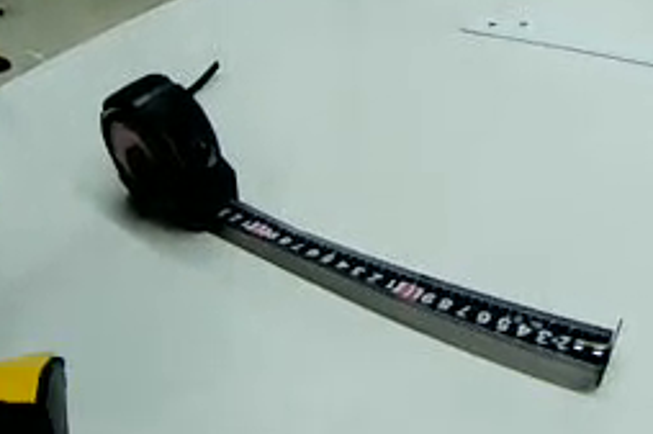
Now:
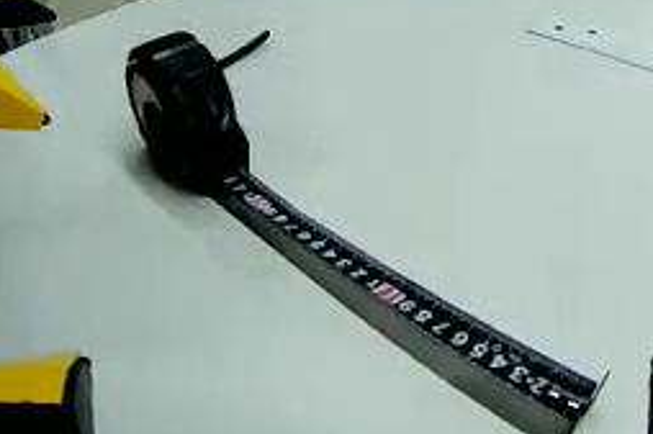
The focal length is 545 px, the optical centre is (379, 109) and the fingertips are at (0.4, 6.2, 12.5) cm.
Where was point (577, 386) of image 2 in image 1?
[596, 336]
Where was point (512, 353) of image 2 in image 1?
[533, 320]
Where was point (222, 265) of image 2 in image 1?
[229, 294]
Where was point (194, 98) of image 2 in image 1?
[181, 139]
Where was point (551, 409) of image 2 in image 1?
[579, 360]
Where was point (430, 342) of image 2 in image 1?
[456, 325]
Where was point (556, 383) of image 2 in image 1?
[578, 338]
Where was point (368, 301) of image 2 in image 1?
[389, 300]
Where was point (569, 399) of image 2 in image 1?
[592, 349]
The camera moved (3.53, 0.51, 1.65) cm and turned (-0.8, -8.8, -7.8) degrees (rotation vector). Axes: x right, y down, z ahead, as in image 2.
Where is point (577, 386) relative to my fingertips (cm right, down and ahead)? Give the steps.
In image 1: (596, 336)
Lens distortion: large, but it has little effect on this depth
With the camera's turn undone = (596, 336) rotated by (0.8, 8.8, 7.8) degrees = (662, 378)
Shift in x = 662 − 577 = 85 px
Pixels from centre = 662 − 379 = 283 px
Depth = (focal length × move right − pixels from centre × move ahead) ÷ shift = (545 × 3.53 − 283 × 1.65) ÷ 85 = (1923.85 − 466.95) ÷ 85 = 1456.9 ÷ 85 = 17.1 cm
Right of the camera ≈ 7.2 cm
Down from the camera ≈ 10.1 cm
From the fingertips = (right, down, depth) − fingertips = (7.2, 10.1, 17.1) − (0.4, 6.2, 12.5) = (6.8, 3.9, 4.6) cm
Between the fingers? no
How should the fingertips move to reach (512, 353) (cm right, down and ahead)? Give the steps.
In image 1: (533, 320)
Lens distortion: large, but it has little effect on this depth
With the camera's turn undone = (533, 320) rotated by (0.8, 8.8, 7.8) degrees = (595, 348)
Shift in x = 595 − 512 = 83 px
Pixels from centre = 595 − 379 = 216 px
Depth = (focal length × move right − pixels from centre × move ahead) ÷ shift = (545 × 3.53 − 216 × 1.65) ÷ 83 = (1923.85 − 356.4) ÷ 83 = 1567.45 ÷ 83 = 18.9 cm
Right of the camera ≈ 5.1 cm
Down from the camera ≈ 9.3 cm
From the fingertips = (right, down, depth) − fingertips = (5.1, 9.3, 18.9) − (0.4, 6.2, 12.5) = (4.7, 3.1, 6.4) cm
Between the fingers? no
